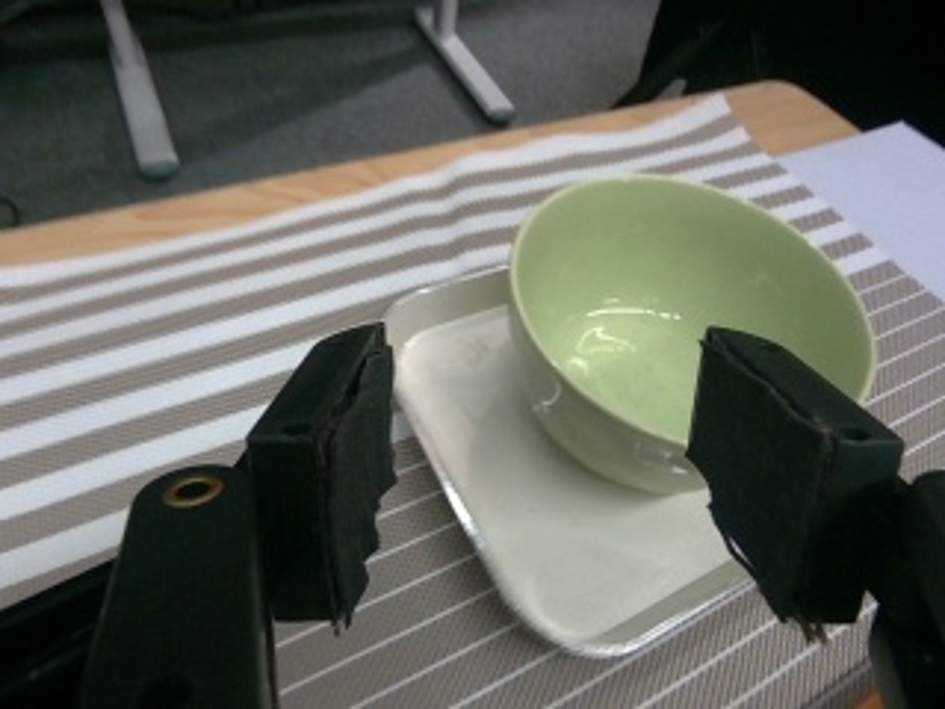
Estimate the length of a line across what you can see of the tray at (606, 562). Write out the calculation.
Physical span ≈ 15.2 cm
Edge pixels: (460, 280), (654, 639)
Span in the image = √((654 − 460)² + (639 − 280)²) = 408 px
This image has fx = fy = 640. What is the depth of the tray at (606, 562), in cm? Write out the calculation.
Distance = focal length × physical span ÷ span in the image = 640 × 15.2 ÷ 408 = 23.8 cm
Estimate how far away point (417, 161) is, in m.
0.363
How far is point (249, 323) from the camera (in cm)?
26.1
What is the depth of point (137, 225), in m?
0.307
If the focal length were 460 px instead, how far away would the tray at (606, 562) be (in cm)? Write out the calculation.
Distance = focal length × physical span ÷ span in the image = 460 × 15.2 ÷ 408 = 17.1 cm
